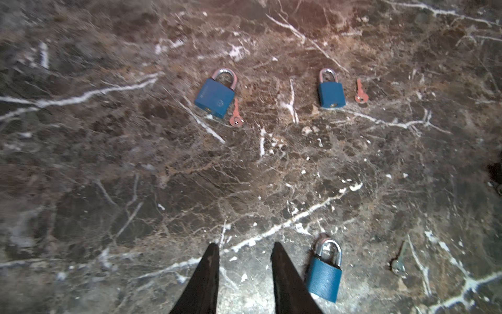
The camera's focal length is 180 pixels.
In a mirrored, selfie-style preview of this shot, which way from the far-middle padlock @ (x=331, y=95) is the reddish key @ (x=236, y=116): left or right?
right
Which way could the far-middle padlock @ (x=331, y=95) slide in the image and risk hitting the reddish key @ (x=236, y=116), right or left?
left
